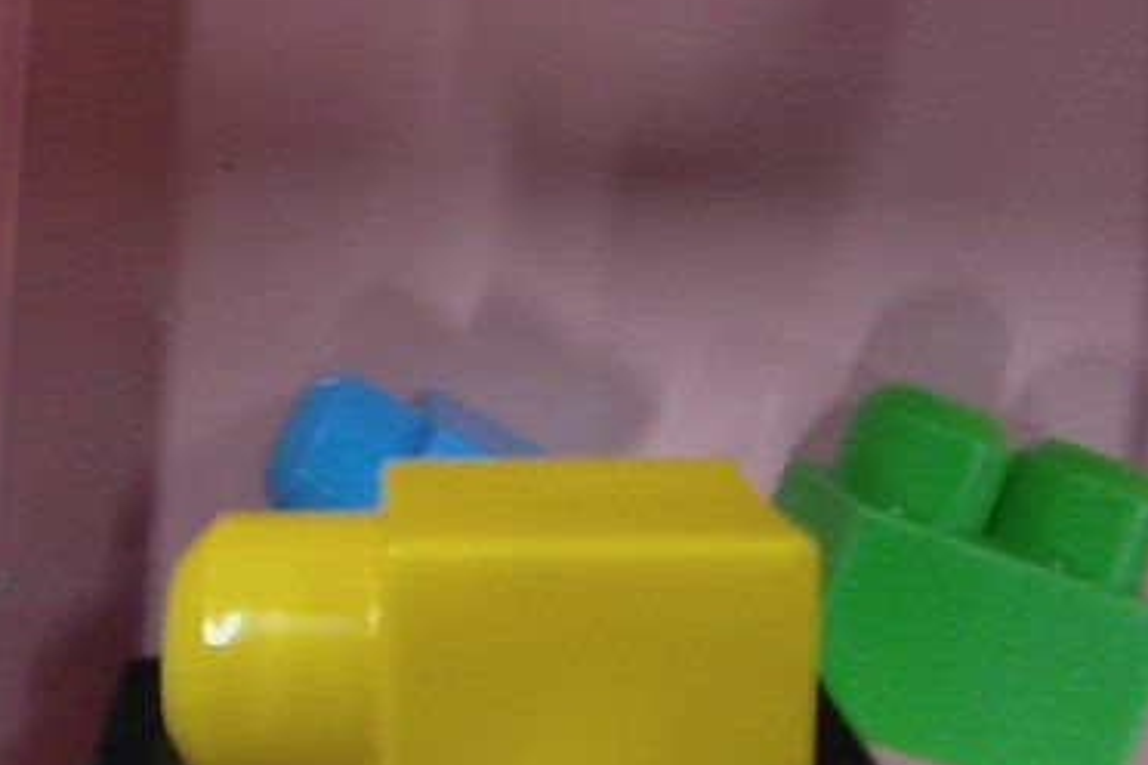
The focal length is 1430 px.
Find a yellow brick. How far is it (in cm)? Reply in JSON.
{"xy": [519, 692], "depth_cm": 13.3}
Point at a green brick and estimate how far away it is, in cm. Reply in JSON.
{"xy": [982, 599], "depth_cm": 23.4}
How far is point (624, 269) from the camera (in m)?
0.257
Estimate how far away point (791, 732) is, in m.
0.131
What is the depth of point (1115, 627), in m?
0.236
